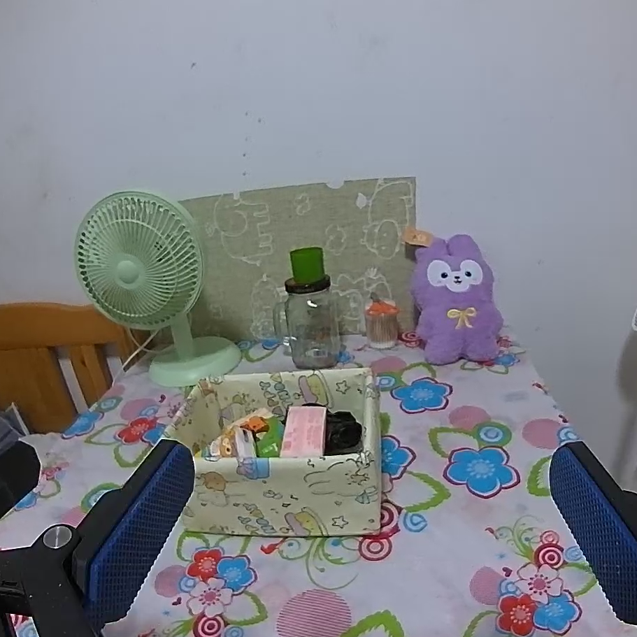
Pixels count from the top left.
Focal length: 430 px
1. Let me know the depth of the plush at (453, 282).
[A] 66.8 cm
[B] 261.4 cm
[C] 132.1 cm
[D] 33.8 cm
A
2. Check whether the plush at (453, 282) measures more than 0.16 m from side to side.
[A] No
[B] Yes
A
